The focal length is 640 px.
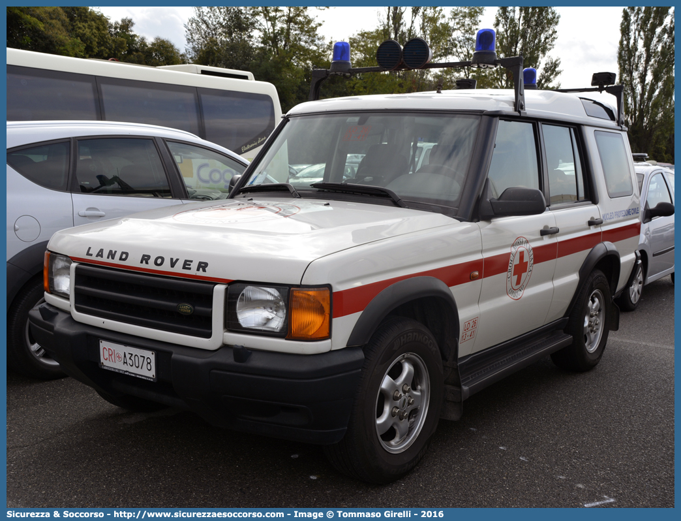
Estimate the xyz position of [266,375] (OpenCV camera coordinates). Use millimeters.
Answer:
(-315, 490, 2719)

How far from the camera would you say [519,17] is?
1433 inches

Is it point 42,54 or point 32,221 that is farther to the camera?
point 42,54

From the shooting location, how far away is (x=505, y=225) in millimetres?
3932

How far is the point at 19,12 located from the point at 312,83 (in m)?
26.3

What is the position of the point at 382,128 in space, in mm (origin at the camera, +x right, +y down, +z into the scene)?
(272, -853, 4125)

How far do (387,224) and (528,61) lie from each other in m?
35.4

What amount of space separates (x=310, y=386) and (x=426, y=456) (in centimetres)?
129

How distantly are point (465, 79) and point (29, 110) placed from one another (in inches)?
287

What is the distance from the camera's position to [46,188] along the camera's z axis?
4.68 metres

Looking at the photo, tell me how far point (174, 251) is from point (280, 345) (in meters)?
0.69

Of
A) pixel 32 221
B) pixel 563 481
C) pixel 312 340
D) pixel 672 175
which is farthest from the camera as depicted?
pixel 672 175

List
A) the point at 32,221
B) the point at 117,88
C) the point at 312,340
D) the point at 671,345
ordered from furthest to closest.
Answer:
the point at 117,88, the point at 671,345, the point at 32,221, the point at 312,340

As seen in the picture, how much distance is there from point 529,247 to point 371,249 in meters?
1.62

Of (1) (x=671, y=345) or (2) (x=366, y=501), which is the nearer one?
(2) (x=366, y=501)

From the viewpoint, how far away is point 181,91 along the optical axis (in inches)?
492

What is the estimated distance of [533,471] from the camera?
11.4ft

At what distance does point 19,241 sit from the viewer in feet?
14.5

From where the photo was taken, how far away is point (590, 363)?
530cm

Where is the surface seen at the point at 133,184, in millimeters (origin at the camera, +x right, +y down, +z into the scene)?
(-1696, -622, 5230)

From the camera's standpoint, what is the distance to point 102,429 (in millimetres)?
3889

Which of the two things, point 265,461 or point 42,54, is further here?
point 42,54

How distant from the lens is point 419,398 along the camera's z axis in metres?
3.42
